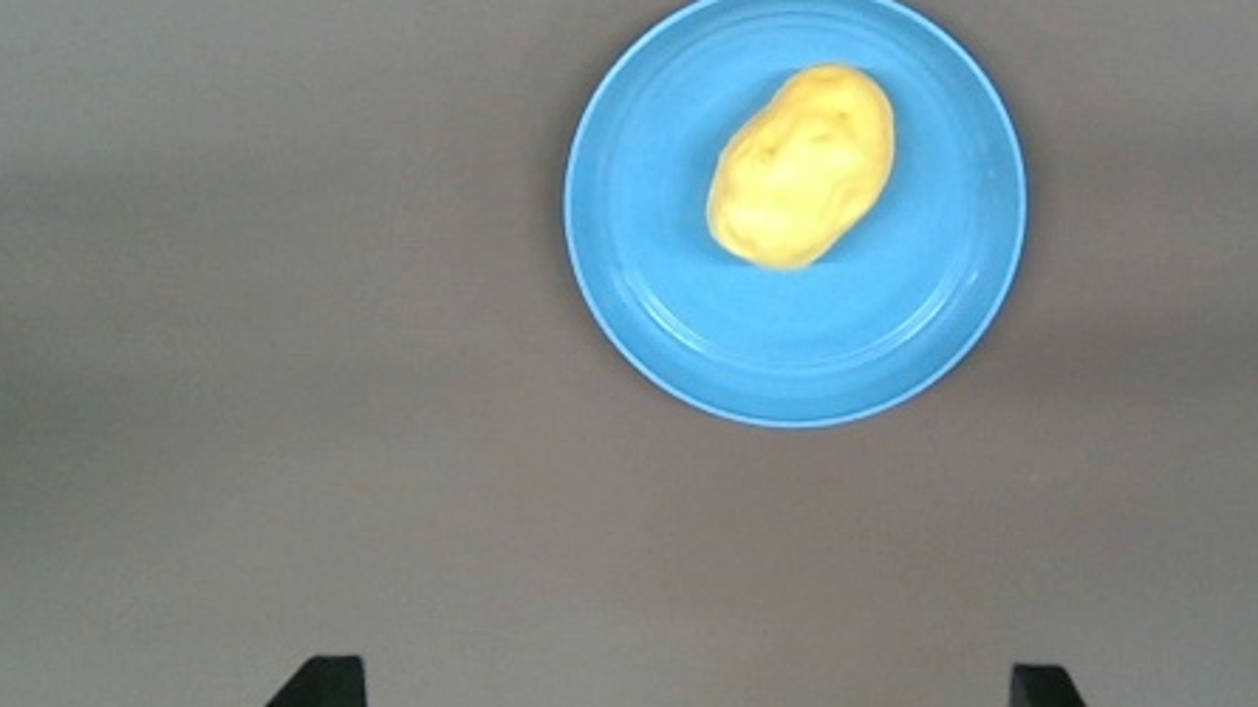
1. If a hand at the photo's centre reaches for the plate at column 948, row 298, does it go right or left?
right
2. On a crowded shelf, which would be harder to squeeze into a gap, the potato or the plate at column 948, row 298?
the plate
